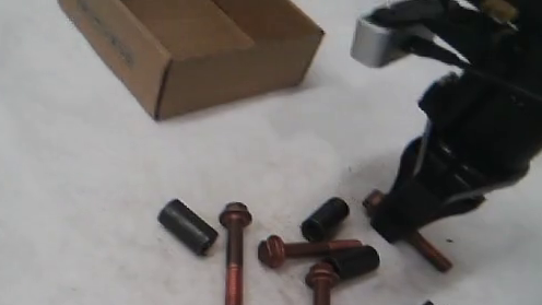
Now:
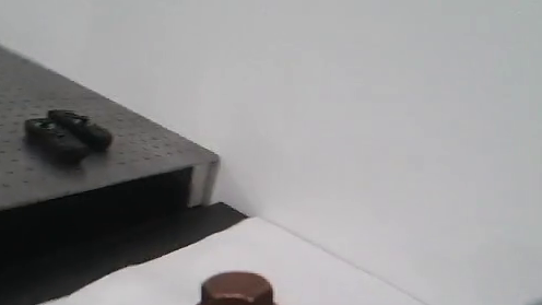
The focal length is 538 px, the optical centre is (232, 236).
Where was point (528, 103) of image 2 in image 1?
out of view
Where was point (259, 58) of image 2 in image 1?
out of view
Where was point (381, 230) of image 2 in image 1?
out of view
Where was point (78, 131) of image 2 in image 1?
out of view
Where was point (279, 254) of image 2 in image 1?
out of view
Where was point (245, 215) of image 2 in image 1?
out of view
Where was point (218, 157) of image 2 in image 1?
out of view
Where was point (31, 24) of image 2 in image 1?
out of view
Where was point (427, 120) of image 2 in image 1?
out of view
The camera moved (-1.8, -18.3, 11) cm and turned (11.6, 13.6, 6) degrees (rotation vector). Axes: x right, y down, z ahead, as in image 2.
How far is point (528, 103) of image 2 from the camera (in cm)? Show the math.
Match in image 1: out of view, so can't triangulate
Estimated depth: about 48.1 cm
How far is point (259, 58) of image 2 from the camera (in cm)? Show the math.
Match in image 1: out of view, so can't triangulate
Estimated depth: about 60.4 cm
